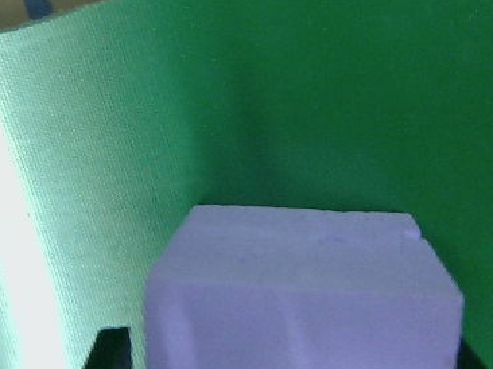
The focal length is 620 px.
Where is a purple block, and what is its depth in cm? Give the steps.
Pixel: (302, 327)
Endpoints: (146, 327), (459, 327)
Span in the image = 459 - 146 = 313 px
Physical span ≈ 6.3 cm
Distance = focal length · physical span / span in the image = 620 · 6.3 / 313 = 12.5 cm
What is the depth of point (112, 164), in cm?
17.2
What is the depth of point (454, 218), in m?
0.167
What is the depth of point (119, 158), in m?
0.172
